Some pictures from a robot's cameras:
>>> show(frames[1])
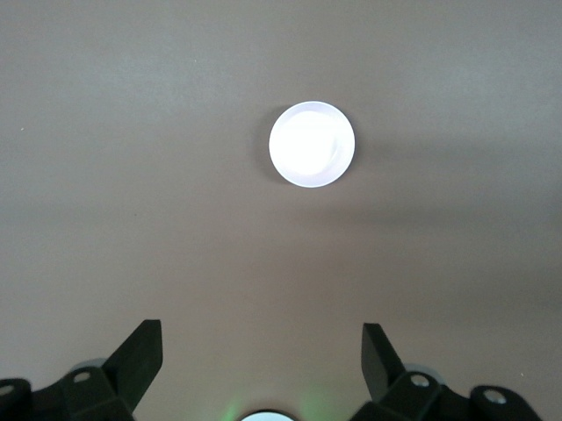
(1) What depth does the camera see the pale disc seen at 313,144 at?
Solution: 513 millimetres
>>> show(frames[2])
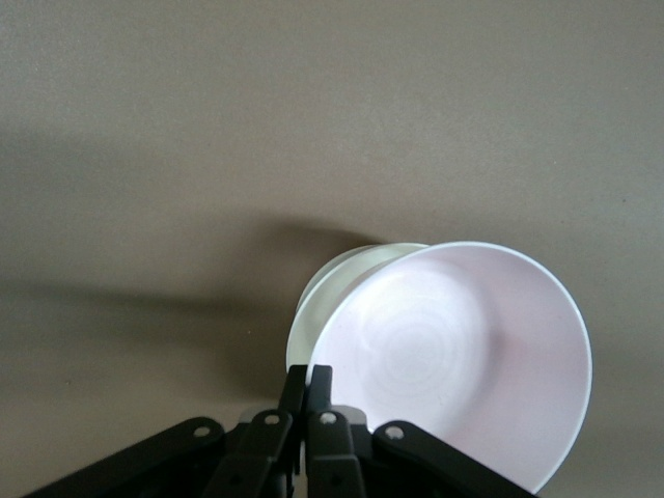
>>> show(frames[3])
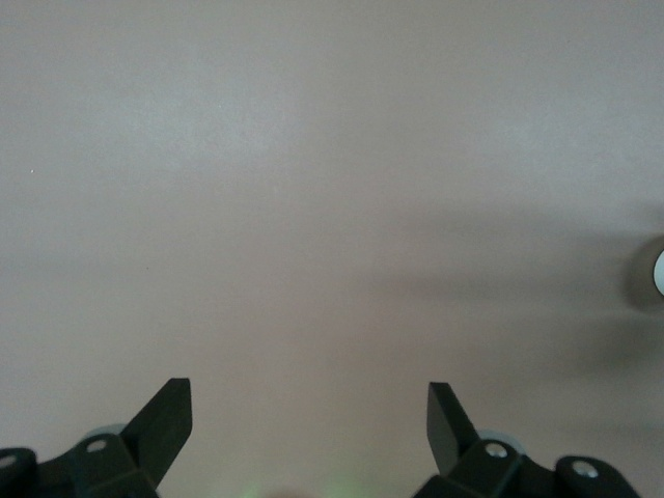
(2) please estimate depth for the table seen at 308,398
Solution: 632 millimetres
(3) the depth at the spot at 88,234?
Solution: 587 millimetres
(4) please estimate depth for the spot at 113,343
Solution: 619 millimetres
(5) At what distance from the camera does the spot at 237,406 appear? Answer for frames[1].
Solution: 657 millimetres
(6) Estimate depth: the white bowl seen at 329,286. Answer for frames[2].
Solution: 222 millimetres
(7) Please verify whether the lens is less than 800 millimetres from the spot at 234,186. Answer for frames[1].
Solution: yep
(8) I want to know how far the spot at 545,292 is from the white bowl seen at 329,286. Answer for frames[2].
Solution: 106 millimetres
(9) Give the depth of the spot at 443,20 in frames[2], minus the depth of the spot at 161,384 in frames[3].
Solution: -406 millimetres
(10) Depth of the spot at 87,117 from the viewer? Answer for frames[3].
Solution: 555 millimetres
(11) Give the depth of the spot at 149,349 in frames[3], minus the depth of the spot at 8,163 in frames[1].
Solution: 90 millimetres
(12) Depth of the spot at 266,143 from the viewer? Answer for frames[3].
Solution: 559 millimetres
